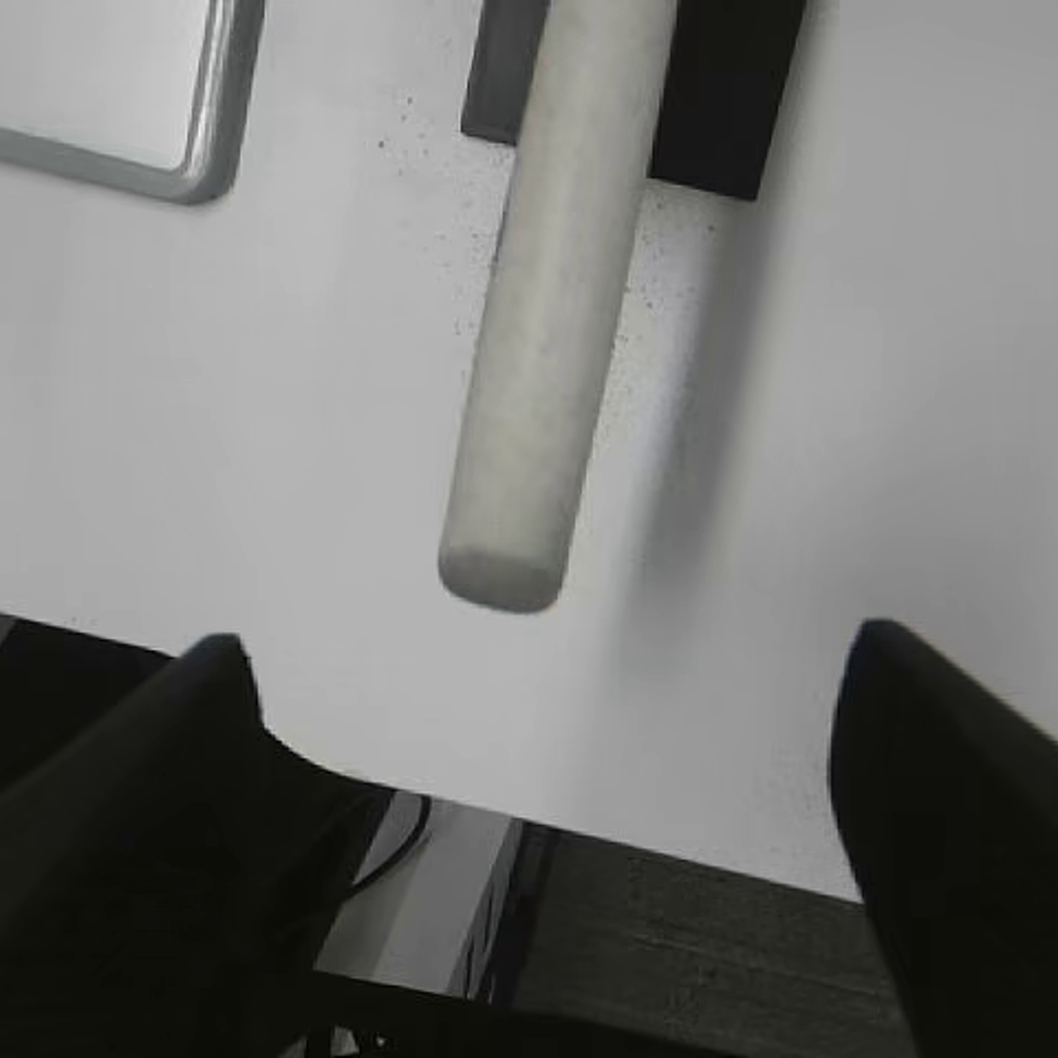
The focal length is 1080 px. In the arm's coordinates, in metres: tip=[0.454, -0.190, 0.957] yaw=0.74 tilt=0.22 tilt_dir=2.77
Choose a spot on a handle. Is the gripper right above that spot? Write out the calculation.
Handle: pixel (605, 56)
Going straight down, the gripper lands at: (570, 610)
Gap right in the picture ≈ 0.004 m
Gap up in the picture ≈ 0.075 m
Picture right, in the arm's axes = (cos(yaw), sin(yaw)) = (cos(0.74), sin(0.74)) = (0.738, 0.674)
Picture up, in the arm's axes = (-sin(yaw), cos(yaw)) = (-0.674, 0.738)
Move = gap right × picture right + gap up × picture up = 0.004 × (0.738, 0.674) + 0.075 × (-0.674, 0.738) = (-0.048, 0.058) m
Target = tip + move = (0.454, -0.190) + (-0.048, 0.058) = (0.406, -0.132) m
Length of the move = √((-0.048)² + 0.058²) = 0.075 m
Lined up (within 0.02 m)? 0.075 ≥ 0.02, so no
